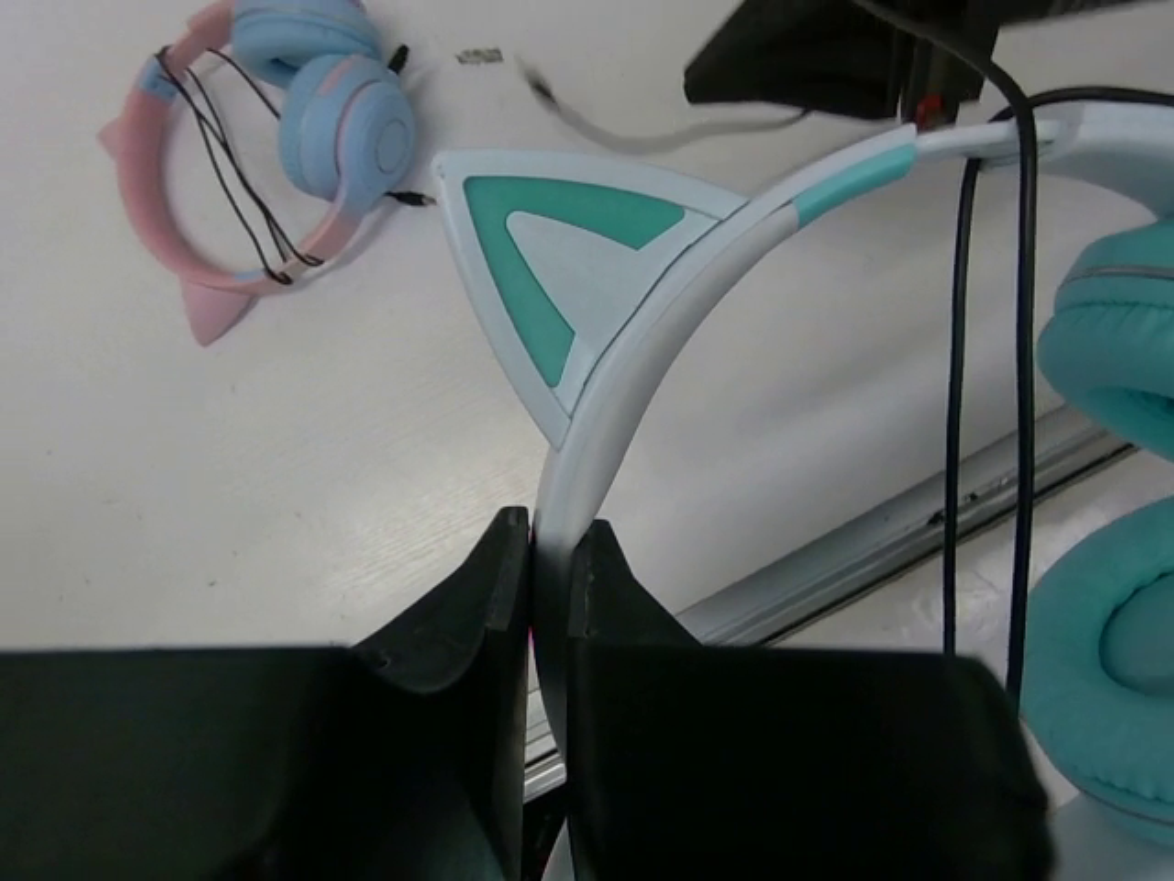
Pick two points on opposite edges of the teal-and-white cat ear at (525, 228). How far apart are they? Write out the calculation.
Actual size ≈ 3.9 cm
Endpoints: (437, 161), (634, 311)
Apparent size = √((634 - 437)² + (311 - 161)²) = 248 px
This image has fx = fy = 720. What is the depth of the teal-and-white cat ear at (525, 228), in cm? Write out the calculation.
Depth = focal length · actual size / apparent size = 720 · 3.9 / 248 = 11.3 cm
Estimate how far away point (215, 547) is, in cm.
47.9
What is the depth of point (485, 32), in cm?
48.0
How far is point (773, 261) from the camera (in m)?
0.457
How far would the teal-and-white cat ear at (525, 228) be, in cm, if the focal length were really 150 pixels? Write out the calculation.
Depth = focal length · actual size / apparent size = 150 · 3.9 / 248 = 2.4 cm
